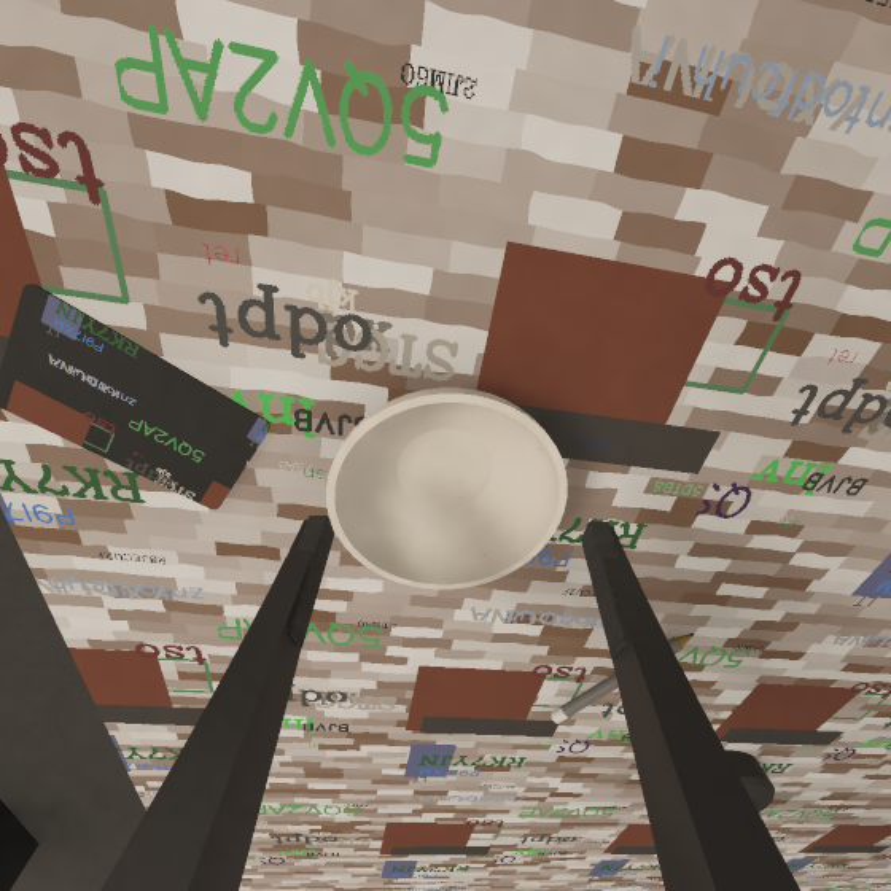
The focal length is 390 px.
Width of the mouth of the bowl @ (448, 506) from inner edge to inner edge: 84 millimetres
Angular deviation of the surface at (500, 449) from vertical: 65°
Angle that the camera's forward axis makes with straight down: 29°
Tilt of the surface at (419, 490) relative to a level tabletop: 0°
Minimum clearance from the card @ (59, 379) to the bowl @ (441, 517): 34 millimetres
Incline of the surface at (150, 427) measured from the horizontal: 0°
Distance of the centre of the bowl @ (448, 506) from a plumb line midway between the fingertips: 9 millimetres
